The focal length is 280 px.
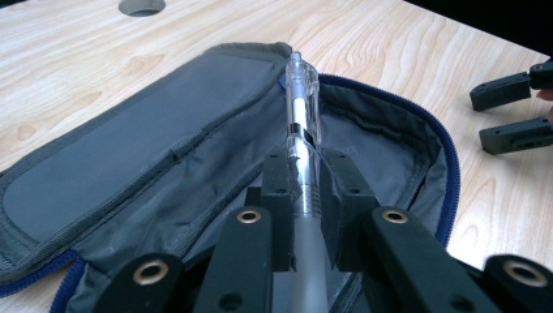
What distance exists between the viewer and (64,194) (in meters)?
0.147

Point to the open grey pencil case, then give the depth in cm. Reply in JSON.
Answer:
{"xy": [131, 162], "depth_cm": 15.4}

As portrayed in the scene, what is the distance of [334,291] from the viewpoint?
0.458 ft

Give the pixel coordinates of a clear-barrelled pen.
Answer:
(303, 111)

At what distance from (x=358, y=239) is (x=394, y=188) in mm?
109

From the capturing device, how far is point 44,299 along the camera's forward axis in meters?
0.143

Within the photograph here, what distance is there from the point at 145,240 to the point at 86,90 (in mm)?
157

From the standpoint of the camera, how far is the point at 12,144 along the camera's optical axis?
0.642 ft

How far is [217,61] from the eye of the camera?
0.736ft

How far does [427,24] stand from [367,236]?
0.365 m

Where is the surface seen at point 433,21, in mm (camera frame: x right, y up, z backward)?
(195, 169, -350)

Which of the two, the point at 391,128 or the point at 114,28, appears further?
the point at 114,28

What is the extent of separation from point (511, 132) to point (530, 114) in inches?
3.46

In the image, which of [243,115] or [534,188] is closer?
[243,115]

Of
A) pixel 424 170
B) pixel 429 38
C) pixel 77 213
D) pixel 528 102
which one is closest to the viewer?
pixel 77 213

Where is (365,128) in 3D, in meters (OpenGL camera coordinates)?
(0.066, 0.021, -0.209)

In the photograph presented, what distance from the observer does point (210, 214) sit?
0.542ft

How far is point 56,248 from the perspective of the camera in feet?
0.401

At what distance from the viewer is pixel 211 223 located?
163 mm
